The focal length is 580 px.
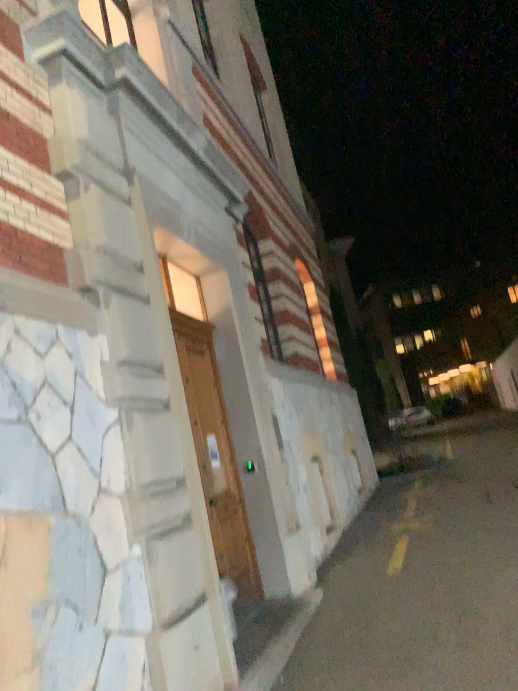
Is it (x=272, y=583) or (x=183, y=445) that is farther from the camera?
(x=272, y=583)

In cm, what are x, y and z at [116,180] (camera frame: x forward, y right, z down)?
(415, -102, -113)

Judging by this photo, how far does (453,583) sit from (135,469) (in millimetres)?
3048

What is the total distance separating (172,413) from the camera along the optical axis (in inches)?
155

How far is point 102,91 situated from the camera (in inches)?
167

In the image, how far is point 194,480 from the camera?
3996 millimetres

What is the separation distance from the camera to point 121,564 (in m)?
3.13

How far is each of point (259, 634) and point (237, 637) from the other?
18 cm

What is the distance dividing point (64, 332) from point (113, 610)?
1.48 m

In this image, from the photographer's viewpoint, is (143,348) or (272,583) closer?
(143,348)

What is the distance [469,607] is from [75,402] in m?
3.34

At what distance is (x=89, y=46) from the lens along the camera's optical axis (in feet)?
13.4

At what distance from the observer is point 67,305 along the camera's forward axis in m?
3.29

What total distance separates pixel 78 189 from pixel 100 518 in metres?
2.11

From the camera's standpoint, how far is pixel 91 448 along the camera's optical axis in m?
3.15

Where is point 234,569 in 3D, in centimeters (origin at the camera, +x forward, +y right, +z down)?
(456, -18, 183)

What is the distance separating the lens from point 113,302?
3.74m

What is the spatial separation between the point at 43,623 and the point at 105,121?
332cm

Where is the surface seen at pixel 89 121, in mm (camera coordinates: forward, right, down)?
(4082, -1196, -1535)

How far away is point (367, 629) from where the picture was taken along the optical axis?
434 centimetres
